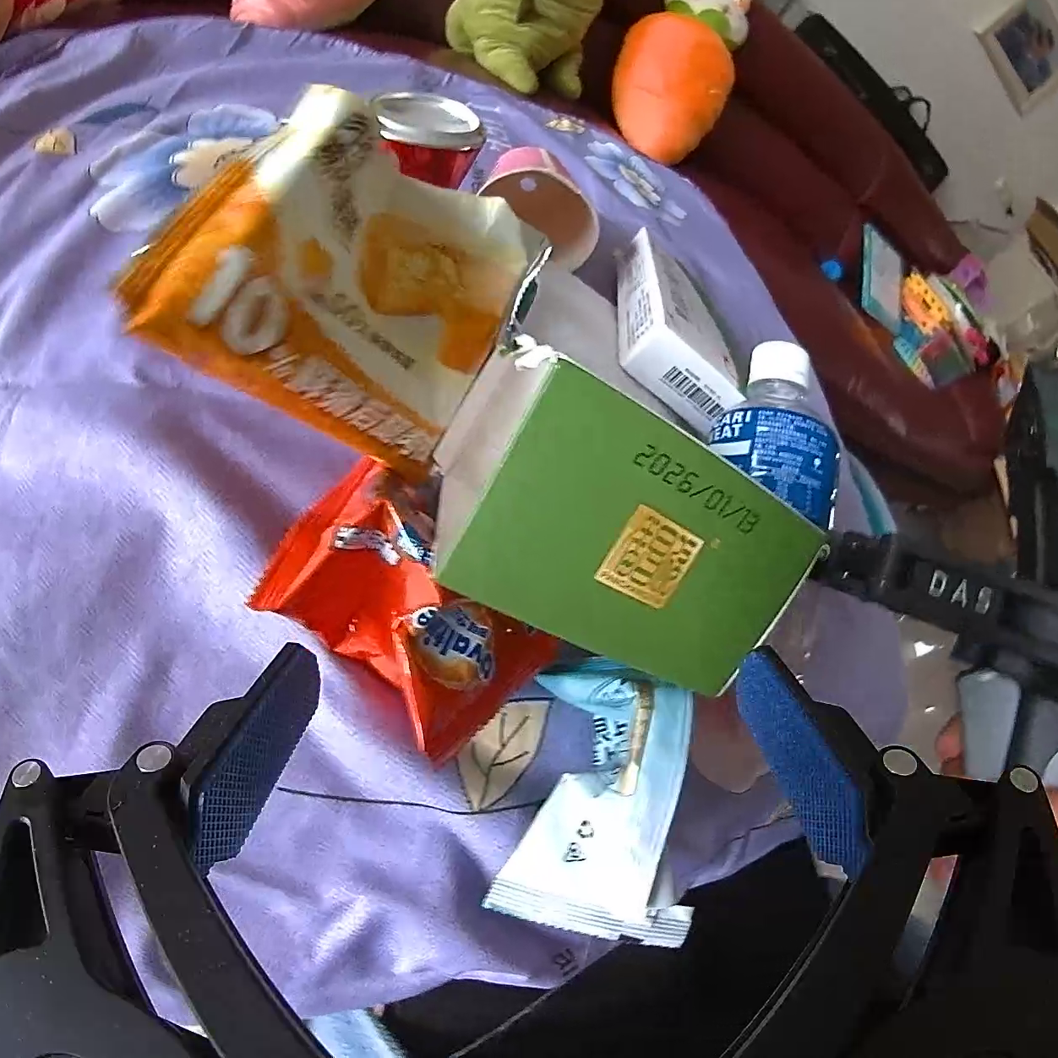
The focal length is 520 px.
If the robot picked up the orange cake bag located at (320, 297), it would carry it to the orange carrot by moving it to the right in the frame.
depth from camera, the green box located at (624, 535) vs the white box located at (668, 322): closer
Considering only the image's vertical axis, the way the green box located at (624, 535) lies from the orange carrot is down.
